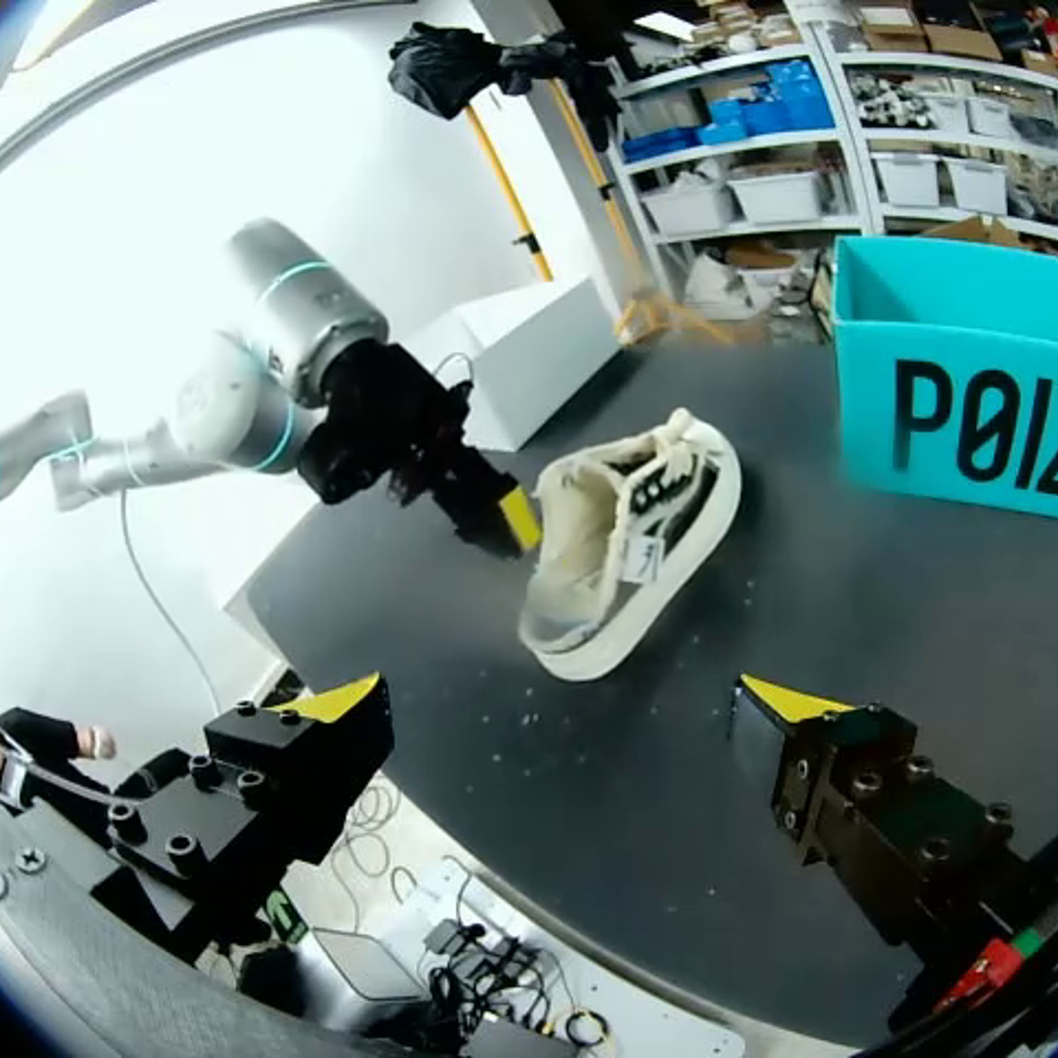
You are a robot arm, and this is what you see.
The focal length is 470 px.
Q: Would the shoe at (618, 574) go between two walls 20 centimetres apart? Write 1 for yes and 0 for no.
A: 1
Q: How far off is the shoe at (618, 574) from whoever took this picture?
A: 31.3 centimetres
